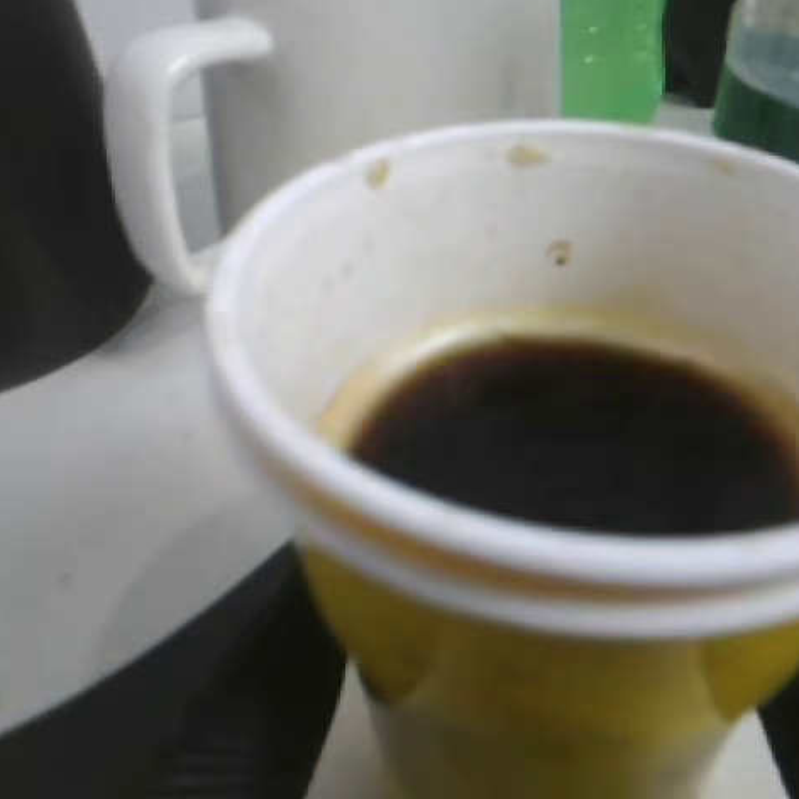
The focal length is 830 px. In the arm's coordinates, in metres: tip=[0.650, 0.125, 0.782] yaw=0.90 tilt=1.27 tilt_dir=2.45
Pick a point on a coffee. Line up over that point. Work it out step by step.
Coffee: at (576, 437)
Spot straight below the gripper: (543, 609)
Offset right in the image ≈ 0.002 m
Offset up in the image ≈ 0.003 m
Image right, in the arm's axes = (cos(yaw), sin(yaw)) = (cos(0.90), sin(0.90)) = (0.622, 0.783)
Image up, in the arm's axes = (-sin(yaw), cos(yaw)) = (-0.783, 0.622)
Move = offset right × image right + offset up × image up = 0.002 × (0.622, 0.783) + 0.003 × (-0.783, 0.622) = (-0.001, 0.003) m
New position = tip + move = (0.650, 0.125) + (-0.001, 0.003) = (0.649, 0.128) m
Length of the move = √((-0.001)² + 0.003²) = 0.003 m
Lined up before the move (within 0.02 m)? 0.003 < 0.02, so yes
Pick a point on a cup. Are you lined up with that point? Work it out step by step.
Cup: at (559, 666)
Spot straight below the gripper: (543, 609)
Offset right in the image ≈ -0.003 m
Offset up in the image ≈ -0.035 m
Image right, in the arm's axes = (cos(yaw), sin(yaw)) = (cos(0.90), sin(0.90)) = (0.622, 0.783)
Image up, in the arm's axes = (-sin(yaw), cos(yaw)) = (-0.783, 0.622)
Move = offset right × image right + offset up × image up = -0.003 × (0.622, 0.783) + (-0.035) × (-0.783, 0.622) = (0.026, -0.024) m
New position = tip + move = (0.650, 0.125) + (0.026, -0.024) = (0.676, 0.101) m
Length of the move = √(0.026² + (-0.024)²) = 0.035 m
Lined up (within 0.02 m)? 0.035 ≥ 0.02, so no
